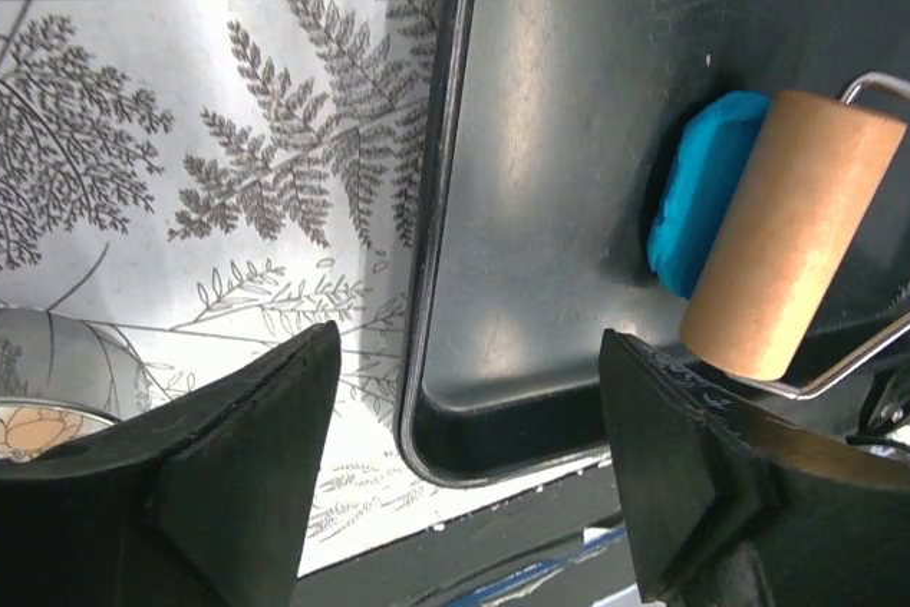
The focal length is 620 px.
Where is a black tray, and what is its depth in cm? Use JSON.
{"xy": [636, 15], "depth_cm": 18.5}
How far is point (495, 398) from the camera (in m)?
0.237
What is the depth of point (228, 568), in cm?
8.4
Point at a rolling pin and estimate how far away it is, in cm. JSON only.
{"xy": [826, 147], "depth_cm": 18.7}
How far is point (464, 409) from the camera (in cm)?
23.1
